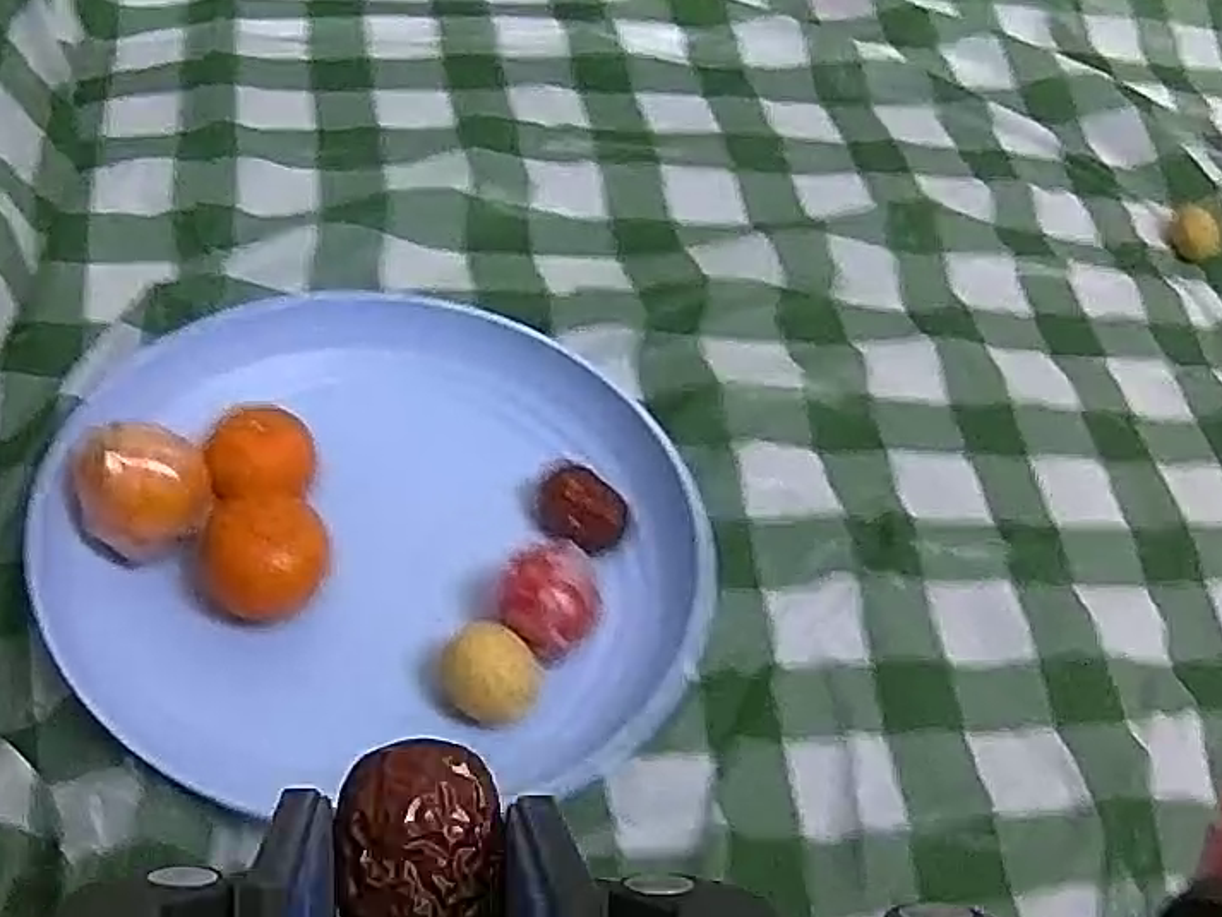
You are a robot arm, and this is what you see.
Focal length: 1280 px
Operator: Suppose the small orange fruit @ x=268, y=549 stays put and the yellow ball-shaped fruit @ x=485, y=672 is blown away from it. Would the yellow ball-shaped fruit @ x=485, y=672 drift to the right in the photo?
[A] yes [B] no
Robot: [A] yes
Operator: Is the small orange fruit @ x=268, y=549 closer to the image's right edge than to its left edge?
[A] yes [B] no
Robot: [B] no
